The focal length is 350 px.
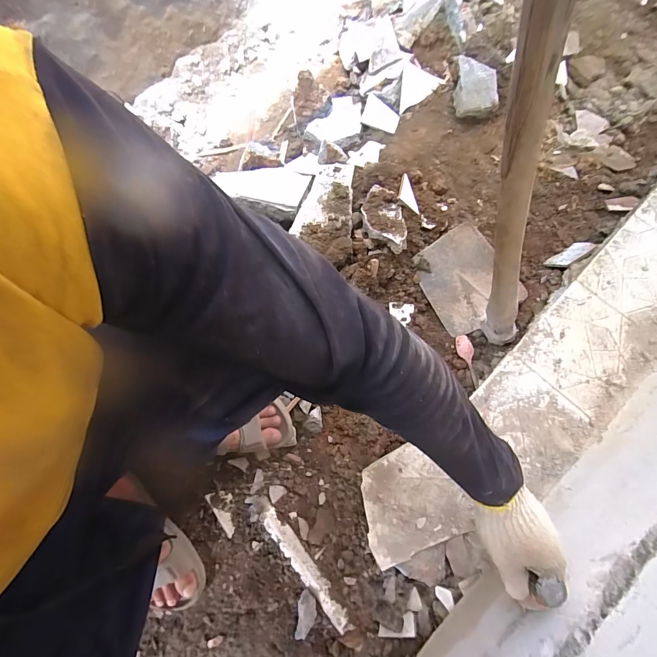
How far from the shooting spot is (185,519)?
63.8cm

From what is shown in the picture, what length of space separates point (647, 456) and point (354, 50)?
1125mm

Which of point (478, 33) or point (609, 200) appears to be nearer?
point (609, 200)

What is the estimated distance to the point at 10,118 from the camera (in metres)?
0.11

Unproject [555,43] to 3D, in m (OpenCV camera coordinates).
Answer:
(0.159, -0.200, 0.243)

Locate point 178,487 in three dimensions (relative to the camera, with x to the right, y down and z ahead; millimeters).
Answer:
(-274, 291, 634)

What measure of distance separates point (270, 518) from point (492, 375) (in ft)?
1.58

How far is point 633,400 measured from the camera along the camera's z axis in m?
0.57

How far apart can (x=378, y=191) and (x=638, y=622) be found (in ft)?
2.33

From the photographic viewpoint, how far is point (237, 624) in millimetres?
594

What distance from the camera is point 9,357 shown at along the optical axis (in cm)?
13.9

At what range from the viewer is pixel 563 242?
0.78 metres

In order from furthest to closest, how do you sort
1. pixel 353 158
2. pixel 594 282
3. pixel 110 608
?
pixel 353 158, pixel 594 282, pixel 110 608

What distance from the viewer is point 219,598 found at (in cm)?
60.5

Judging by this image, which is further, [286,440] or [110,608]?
[286,440]

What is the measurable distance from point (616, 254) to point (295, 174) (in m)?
0.70

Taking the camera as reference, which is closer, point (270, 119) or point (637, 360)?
point (637, 360)

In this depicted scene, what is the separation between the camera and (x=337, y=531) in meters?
0.63

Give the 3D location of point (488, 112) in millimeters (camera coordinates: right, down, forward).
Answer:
(392, -529, 848)

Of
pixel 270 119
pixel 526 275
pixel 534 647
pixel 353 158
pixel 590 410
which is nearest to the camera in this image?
pixel 534 647

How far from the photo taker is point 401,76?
872 millimetres

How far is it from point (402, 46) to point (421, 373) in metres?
0.96

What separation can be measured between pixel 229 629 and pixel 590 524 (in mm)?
587
